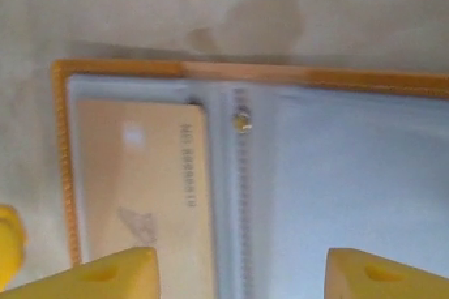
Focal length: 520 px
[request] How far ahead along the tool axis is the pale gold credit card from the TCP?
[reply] 6.2 cm or so.
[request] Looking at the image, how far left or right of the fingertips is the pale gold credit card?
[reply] Should be 3.1 cm to the left.
